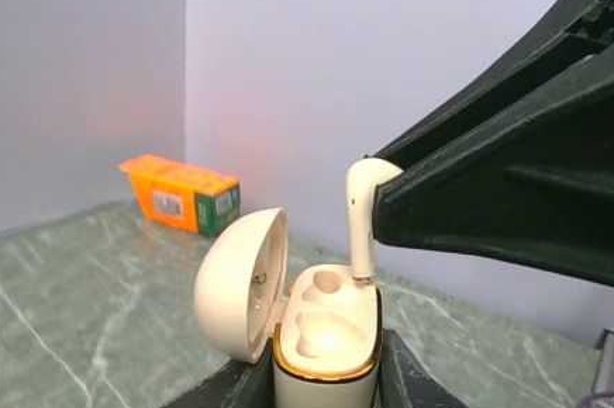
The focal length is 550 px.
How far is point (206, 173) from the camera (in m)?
0.810
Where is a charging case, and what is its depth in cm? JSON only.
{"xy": [323, 328], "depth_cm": 12.2}
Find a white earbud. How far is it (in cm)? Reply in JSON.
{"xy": [373, 172], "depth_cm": 13.8}
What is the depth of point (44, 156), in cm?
73.3
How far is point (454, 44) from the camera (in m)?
0.662
